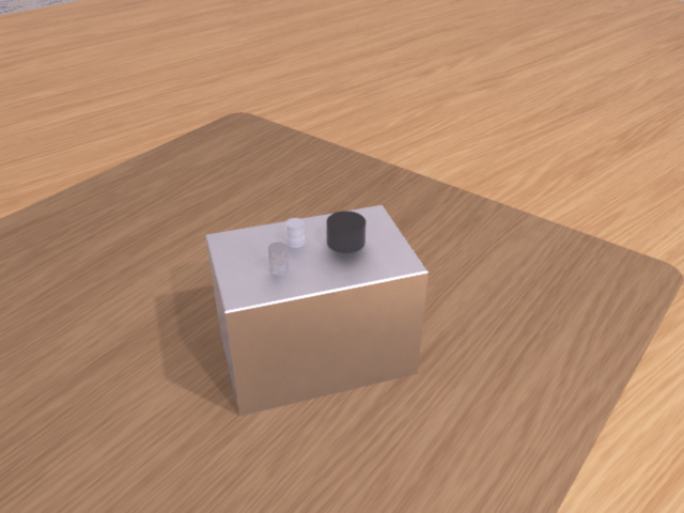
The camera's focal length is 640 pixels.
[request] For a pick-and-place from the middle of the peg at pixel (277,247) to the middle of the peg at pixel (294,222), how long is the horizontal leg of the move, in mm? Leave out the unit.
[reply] 23
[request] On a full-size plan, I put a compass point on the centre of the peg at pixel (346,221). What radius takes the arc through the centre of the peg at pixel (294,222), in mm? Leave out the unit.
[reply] 25
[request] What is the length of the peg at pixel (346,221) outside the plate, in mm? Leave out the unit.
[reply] 12
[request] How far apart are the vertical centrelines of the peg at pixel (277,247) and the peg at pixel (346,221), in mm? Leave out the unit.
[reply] 39
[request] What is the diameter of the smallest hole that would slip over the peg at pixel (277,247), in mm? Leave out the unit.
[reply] 9
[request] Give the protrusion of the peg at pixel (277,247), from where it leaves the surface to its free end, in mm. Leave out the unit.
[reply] 13
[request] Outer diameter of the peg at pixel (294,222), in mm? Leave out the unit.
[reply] 9
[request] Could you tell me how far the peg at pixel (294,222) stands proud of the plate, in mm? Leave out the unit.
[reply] 12
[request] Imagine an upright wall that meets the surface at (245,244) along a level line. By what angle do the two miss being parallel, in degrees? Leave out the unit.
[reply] 90
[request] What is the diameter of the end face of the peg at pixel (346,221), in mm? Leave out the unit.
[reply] 19
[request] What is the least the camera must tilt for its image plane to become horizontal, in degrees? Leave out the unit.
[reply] 53
